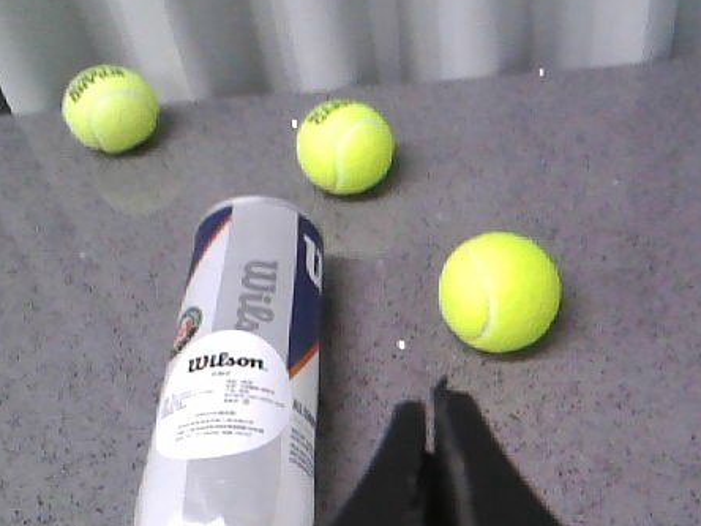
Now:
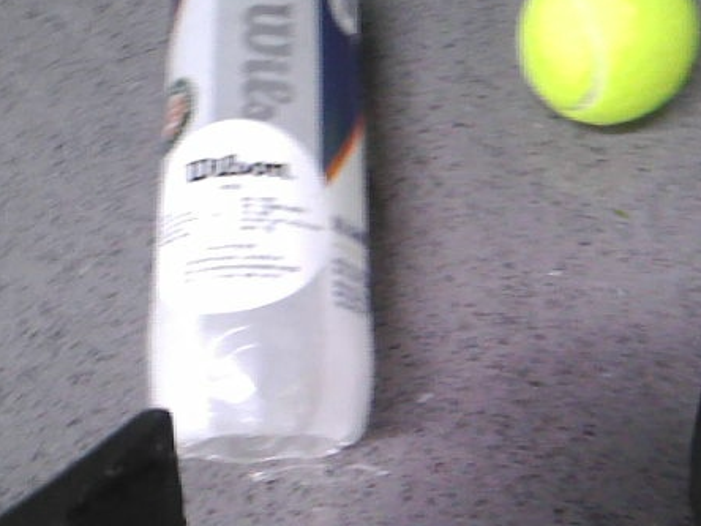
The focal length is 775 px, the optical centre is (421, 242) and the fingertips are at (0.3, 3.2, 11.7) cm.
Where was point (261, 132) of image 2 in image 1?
[247, 338]
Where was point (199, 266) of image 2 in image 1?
[190, 427]
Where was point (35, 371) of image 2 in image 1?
out of view
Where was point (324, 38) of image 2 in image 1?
[298, 283]
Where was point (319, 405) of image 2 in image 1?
out of view
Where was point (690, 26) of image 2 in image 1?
[554, 281]
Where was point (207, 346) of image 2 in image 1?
[189, 482]
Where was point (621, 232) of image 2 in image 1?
[514, 430]
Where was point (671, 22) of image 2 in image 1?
[540, 278]
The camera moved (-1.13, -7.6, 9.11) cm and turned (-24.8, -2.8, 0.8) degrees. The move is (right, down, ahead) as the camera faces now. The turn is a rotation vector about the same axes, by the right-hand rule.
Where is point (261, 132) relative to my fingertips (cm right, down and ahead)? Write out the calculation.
In image 1: (247, 338)
Lens distortion: small
With the camera's turn undone = (247, 338) rotated by (24.8, 2.8, -0.8) degrees = (280, -3)
Parallax in y = -3 - 132 = -135 px
Pixels from centre = -3 - 242 = -245 px
Depth = (focal length * move down - pixels from centre * move ahead) / parallax = (775 * (-7.6) - (-245) * 9.11) / (-135) = (-5890 - (-2231.95)) / (-135) = -3658.05 / (-135) = 27.1 cm
Right of the camera = (x - centre x) * depth / focal length = (261 - 421) * 27.1 / 775 = -5.6 cm
Down from the camera = (y - centre y) * depth / focal length = (132 - 242) * 27.1 / 775 = -3.8 cm
Offset = (right, down, depth) - fingertips = (-5.6, -3.8, 27.1) - (0.3, 3.2, 11.7) = (-5.9, -7.0, 15.4) cm
If I closed now, would that point be between the fingertips? no
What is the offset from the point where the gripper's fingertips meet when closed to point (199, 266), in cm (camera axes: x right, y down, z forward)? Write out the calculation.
In image 1: (190, 427)
Lens distortion: small
With the camera's turn undone = (190, 427) rotated by (24.8, 2.8, -0.8) degrees = (233, 89)
Parallax in y = 89 - 266 = -177 px
Pixels from centre = 89 - 242 = -153 px
Depth = (focal length * move down - pixels from centre * move ahead) / parallax = (775 * (-7.6) - (-153) * 9.11) / (-177) = (-5890 - (-1393.83)) / (-177) = -4496.17 / (-177) = 25.4 cm
Right of the camera = (x - centre x) * depth / focal length = (199 - 421) * 25.4 / 775 = -7.3 cm
Down from the camera = (y - centre y) * depth / focal length = (266 - 242) * 25.4 / 775 = 0.8 cm
Offset = (right, down, depth) - fingertips = (-7.3, 0.8, 25.4) - (0.3, 3.2, 11.7) = (-7.6, -2.4, 13.7) cm
If I closed now, would that point be between the fingertips? no
